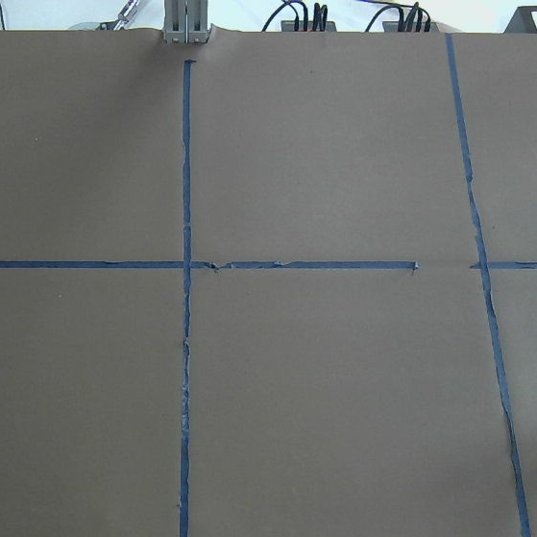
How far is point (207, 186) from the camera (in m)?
0.944
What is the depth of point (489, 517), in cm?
78.7
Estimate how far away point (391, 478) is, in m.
0.798
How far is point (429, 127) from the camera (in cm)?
98.3
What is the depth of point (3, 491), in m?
0.792
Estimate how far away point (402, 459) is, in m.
0.811
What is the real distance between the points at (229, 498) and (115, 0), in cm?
91.9
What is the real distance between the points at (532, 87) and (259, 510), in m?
0.764
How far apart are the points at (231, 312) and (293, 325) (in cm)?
8.2
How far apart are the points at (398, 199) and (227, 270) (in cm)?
26.7
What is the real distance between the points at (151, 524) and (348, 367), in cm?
31.4
